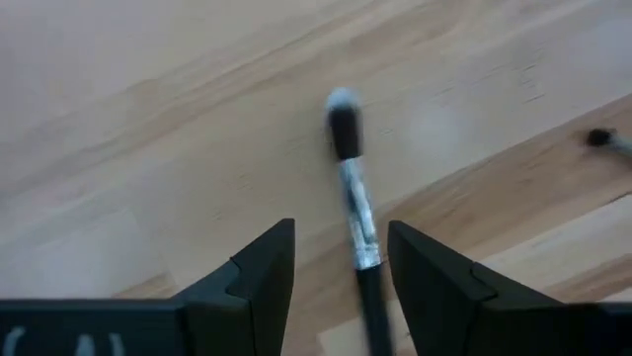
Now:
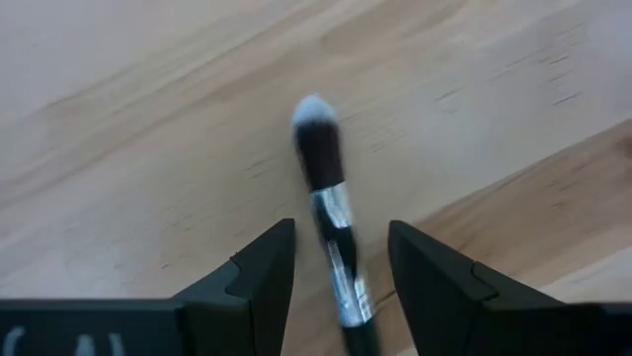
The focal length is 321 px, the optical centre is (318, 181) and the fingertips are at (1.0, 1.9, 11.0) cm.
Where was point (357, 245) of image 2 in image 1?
[371, 206]
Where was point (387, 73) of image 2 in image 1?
[398, 72]
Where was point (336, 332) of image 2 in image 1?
[350, 276]
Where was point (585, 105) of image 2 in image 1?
[548, 104]
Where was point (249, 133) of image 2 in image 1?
[289, 114]
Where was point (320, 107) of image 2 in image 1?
[346, 96]
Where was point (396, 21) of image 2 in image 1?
[407, 31]
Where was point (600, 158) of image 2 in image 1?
[560, 145]
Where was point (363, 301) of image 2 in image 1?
[374, 248]
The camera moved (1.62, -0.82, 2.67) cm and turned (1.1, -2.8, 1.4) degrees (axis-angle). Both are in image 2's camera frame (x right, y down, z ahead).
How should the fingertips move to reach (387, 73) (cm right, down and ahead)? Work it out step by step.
In image 1: (398, 72)
Lens distortion: small
Corrected for the turn = (398, 72) rotated by (-1.1, 2.8, -1.4) degrees = (412, 75)
Disparity in x = 412 - 387 = 25 px
Pixels from centre = 412 - 318 = 94 px
Depth = (focal length * move right - pixels from centre * move ahead) / disparity = (321 * 1.62 - 94 * 2.67) / 25 = (520.02 - 250.98) / 25 = 269.04 / 25 = 10.8 cm
Right of the camera = (x - centre x) * depth / focal length = (387 - 318) * 10.8 / 321 = 2.3 cm
Down from the camera = (y - centre y) * depth / focal length = (73 - 181) * 10.8 / 321 = -3.6 cm
Offset = (right, down, depth) - fingertips = (2.3, -3.6, 10.8) - (1.0, 1.9, 11.0) = (1.3, -5.5, -0.2) cm
Between the fingers? no
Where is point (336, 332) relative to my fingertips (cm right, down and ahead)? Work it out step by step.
In image 1: (350, 276)
Lens distortion: small
Corrected for the turn = (350, 276) rotated by (-1.1, 2.8, -1.4) degrees = (369, 282)
Disparity in y = 282 - 332 = -50 px
Pixels from centre = 282 - 181 = 101 px
Depth = (focal length * move down - pixels from centre * move ahead) / disparity = (321 * (-0.82) - 101 * 2.67) / (-50) = (-263.22 - 269.67) / (-50) = -532.89 / (-50) = 10.7 cm
Right of the camera = (x - centre x) * depth / focal length = (336 - 318) * 10.7 / 321 = 0.6 cm
Down from the camera = (y - centre y) * depth / focal length = (332 - 181) * 10.7 / 321 = 5.0 cm
Offset = (right, down, depth) - fingertips = (0.6, 5.0, 10.7) - (1.0, 1.9, 11.0) = (-0.4, 3.1, -0.3) cm
Between the fingers? no
